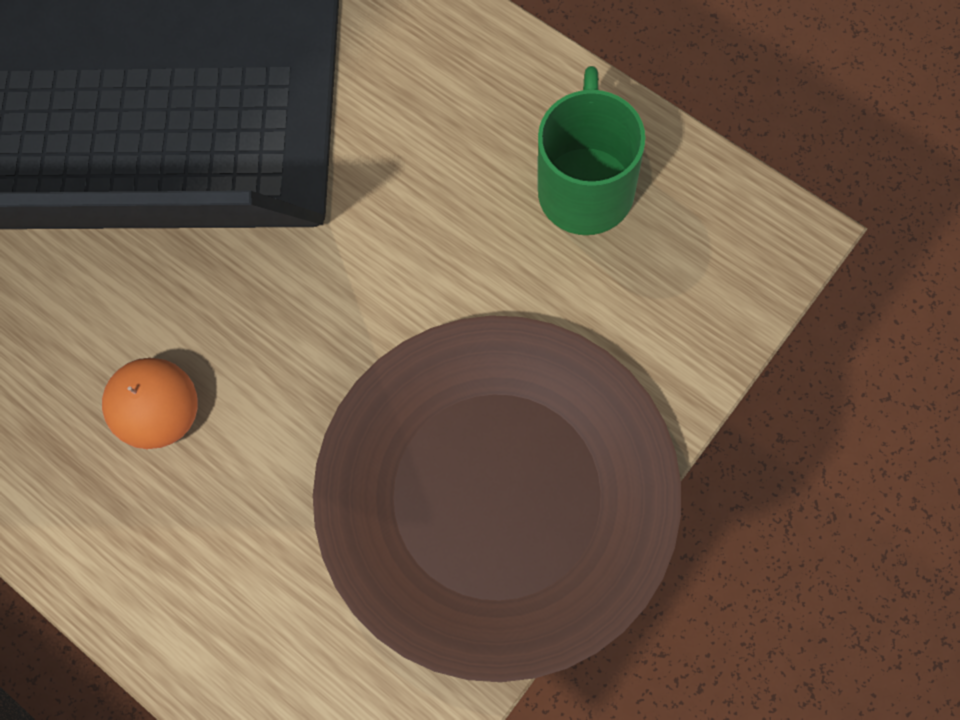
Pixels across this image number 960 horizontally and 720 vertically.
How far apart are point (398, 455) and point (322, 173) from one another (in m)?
0.226

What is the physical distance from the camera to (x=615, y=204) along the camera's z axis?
0.753m

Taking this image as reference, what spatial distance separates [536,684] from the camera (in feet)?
4.472

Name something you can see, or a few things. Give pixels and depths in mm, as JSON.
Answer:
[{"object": "laptop", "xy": [165, 113], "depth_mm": 827}, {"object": "mug", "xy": [589, 152], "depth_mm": 808}]

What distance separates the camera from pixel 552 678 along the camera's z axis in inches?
53.71

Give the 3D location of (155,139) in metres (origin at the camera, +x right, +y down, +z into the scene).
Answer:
(-0.252, -0.171, 0.821)

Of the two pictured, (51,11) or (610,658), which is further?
(610,658)

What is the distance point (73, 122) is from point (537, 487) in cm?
46.2

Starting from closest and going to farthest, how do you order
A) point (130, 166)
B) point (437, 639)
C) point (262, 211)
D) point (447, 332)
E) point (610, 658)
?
1. point (262, 211)
2. point (437, 639)
3. point (447, 332)
4. point (130, 166)
5. point (610, 658)

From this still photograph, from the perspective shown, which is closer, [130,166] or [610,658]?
[130,166]

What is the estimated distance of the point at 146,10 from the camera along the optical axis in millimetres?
857

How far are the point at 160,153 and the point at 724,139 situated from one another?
1.425 feet

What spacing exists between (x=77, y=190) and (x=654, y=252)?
0.442 metres

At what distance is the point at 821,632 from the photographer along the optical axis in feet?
4.475

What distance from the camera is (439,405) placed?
0.755 metres

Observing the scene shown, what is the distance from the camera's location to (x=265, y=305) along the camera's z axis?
0.790 meters

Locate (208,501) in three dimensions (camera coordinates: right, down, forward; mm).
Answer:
(-192, 100, 748)

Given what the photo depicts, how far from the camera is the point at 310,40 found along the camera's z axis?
0.841m
